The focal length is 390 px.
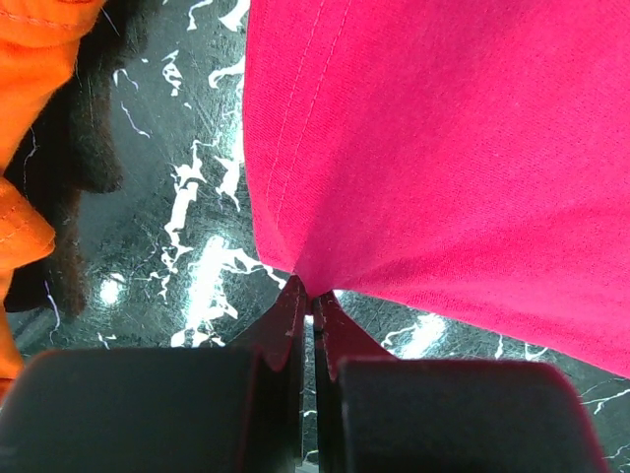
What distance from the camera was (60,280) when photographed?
0.187 meters

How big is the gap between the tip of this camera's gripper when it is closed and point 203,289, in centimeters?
5.7

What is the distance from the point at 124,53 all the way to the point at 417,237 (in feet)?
0.366

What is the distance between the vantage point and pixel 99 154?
0.142 m

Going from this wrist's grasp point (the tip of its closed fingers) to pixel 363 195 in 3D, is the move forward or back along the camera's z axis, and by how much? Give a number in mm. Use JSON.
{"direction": "back", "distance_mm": 25}

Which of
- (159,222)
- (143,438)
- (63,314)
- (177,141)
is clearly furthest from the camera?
(63,314)

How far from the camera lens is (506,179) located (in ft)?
0.375

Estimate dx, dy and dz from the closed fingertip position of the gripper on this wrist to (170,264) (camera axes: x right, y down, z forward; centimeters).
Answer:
(-6.3, -0.8, 2.1)

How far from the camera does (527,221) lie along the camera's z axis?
122 millimetres

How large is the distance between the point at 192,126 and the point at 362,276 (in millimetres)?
80

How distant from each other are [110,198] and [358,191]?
0.101 metres

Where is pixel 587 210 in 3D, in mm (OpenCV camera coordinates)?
(83, -9, 117)

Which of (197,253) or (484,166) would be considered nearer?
(484,166)

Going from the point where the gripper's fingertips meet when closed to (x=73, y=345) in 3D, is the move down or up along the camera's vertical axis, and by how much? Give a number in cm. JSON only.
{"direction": "down", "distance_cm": 4.2}

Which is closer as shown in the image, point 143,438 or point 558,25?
point 143,438

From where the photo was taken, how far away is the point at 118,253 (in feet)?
0.561

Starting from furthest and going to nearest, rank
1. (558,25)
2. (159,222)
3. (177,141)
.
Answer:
(159,222)
(177,141)
(558,25)

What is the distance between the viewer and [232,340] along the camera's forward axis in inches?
3.38

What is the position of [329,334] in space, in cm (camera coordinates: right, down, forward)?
(0.3, 2.2, 9.2)

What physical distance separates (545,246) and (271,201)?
9.3cm

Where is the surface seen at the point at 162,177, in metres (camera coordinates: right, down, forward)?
(-0.058, -0.023, 0.144)

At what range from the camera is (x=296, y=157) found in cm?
12.0

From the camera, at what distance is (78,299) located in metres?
0.194

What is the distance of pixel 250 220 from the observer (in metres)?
0.150

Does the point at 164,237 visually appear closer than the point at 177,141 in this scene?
No

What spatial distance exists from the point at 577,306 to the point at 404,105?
0.330 feet

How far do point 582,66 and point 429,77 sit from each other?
36 mm
